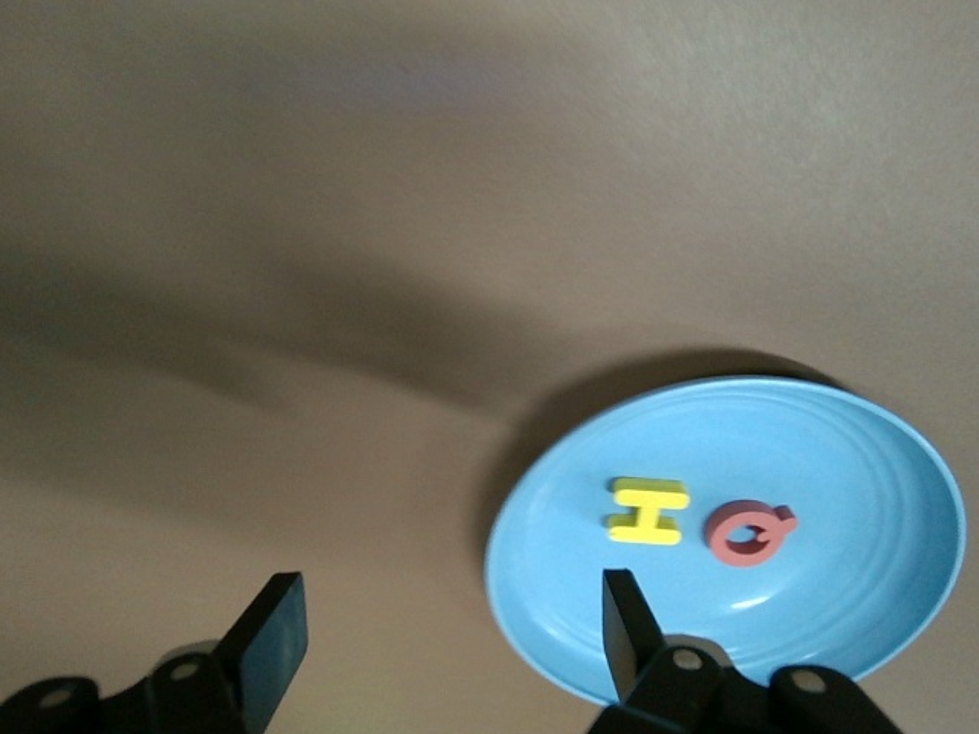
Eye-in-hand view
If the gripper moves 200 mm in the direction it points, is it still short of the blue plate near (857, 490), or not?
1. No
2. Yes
1.
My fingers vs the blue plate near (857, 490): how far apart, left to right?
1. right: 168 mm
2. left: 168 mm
1.
